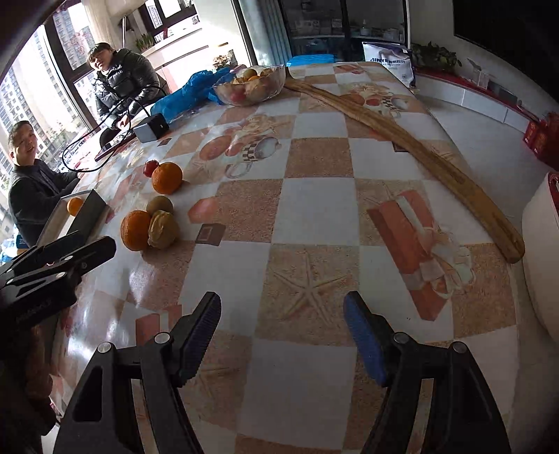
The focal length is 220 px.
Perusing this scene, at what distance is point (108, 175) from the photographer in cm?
30.3

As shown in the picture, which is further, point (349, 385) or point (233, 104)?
point (233, 104)

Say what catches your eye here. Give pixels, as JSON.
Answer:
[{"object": "glass bowl", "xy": [250, 86]}]

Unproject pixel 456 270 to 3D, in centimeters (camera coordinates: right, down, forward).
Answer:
(11.9, 2.2, 11.1)

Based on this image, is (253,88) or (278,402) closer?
(278,402)

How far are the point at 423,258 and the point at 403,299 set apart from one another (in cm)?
3.3

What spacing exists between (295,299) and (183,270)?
9.0cm

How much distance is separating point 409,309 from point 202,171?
230 millimetres

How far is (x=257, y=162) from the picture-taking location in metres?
0.21

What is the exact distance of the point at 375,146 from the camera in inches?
7.44

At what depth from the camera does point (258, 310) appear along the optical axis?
129mm

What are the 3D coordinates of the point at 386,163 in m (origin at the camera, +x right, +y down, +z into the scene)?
(0.097, -0.070, 0.174)

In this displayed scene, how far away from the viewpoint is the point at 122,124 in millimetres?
973

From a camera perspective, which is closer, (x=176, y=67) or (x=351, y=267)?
(x=351, y=267)

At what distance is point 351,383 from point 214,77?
0.50 m

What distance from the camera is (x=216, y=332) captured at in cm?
12.5

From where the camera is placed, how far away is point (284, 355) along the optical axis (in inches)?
4.38

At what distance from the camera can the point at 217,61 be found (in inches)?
36.10
